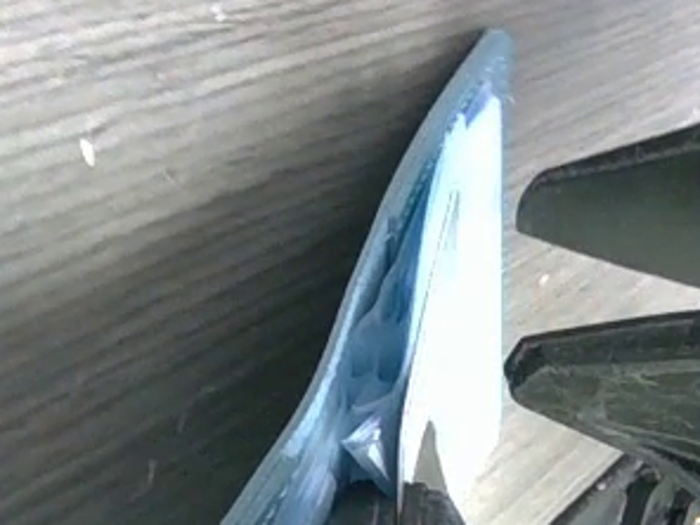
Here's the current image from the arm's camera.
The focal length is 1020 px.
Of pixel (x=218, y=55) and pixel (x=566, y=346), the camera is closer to pixel (x=218, y=55).
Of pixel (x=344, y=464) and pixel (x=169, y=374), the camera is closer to pixel (x=344, y=464).
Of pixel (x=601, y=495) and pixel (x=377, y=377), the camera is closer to pixel (x=377, y=377).
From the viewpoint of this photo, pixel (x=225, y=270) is 15 centimeters away.
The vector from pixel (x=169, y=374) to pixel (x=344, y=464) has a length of 4 centimeters.
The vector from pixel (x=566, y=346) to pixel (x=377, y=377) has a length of 4 centimeters.
